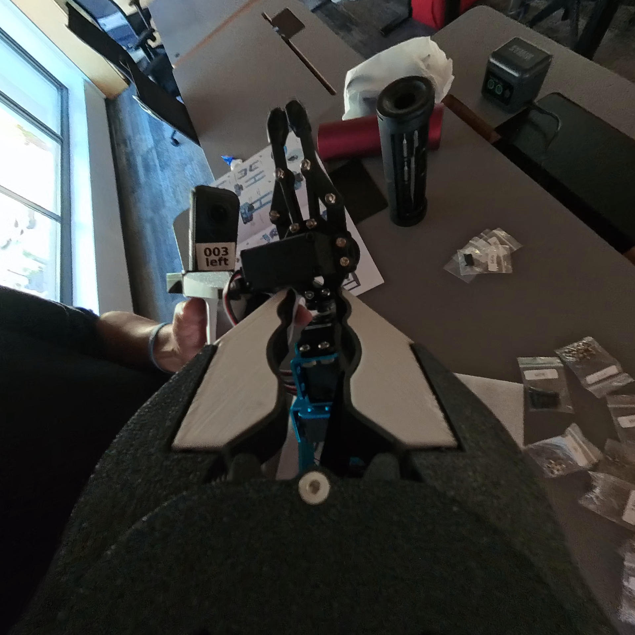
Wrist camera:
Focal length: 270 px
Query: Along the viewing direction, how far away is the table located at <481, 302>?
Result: 35.3 cm
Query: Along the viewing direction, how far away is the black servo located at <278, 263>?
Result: 12.6 cm
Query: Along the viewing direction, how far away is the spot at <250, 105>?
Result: 120.8 cm
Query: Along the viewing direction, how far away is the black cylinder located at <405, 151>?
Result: 29.9 cm
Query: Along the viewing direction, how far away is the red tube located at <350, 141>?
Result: 45.5 cm
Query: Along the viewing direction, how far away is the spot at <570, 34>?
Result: 153.1 cm
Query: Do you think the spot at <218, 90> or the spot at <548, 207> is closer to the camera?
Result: The spot at <548, 207>
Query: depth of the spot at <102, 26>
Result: 281.9 cm
